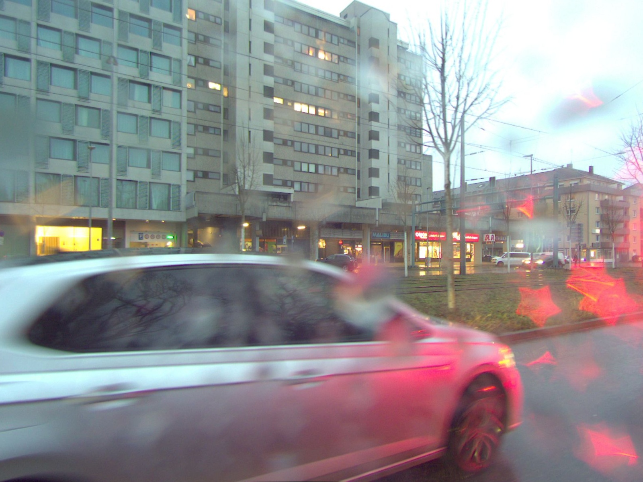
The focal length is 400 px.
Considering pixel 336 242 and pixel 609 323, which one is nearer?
pixel 609 323

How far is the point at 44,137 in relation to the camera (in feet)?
99.5

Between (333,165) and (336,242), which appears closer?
(336,242)

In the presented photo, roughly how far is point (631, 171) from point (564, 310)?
826cm

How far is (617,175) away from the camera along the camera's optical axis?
1403 cm

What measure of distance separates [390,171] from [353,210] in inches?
807

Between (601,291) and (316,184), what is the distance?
156 feet

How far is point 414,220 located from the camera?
5094 cm

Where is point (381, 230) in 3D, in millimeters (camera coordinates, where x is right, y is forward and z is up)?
(7507, 49963, 1220)

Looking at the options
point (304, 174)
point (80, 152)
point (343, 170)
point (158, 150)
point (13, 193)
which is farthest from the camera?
point (343, 170)

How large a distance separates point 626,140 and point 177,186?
32236mm

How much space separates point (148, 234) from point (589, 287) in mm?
33919

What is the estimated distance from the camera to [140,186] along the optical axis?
112 feet

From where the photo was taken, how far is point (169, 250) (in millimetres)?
40080

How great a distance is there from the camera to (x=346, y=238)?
5439 centimetres

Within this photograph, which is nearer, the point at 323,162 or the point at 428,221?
the point at 428,221

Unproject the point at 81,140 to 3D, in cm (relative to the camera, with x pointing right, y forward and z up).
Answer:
(-1974, 3166, 791)

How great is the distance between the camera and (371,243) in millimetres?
58360

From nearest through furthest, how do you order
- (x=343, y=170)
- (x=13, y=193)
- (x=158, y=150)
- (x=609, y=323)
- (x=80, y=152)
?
(x=609, y=323) < (x=13, y=193) < (x=80, y=152) < (x=158, y=150) < (x=343, y=170)

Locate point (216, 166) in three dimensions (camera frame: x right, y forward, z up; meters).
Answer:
(-13.44, 49.91, 9.20)

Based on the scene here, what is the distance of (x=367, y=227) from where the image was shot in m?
48.5

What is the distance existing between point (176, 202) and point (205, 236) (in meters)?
19.3

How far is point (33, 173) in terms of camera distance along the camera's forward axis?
97.7 feet
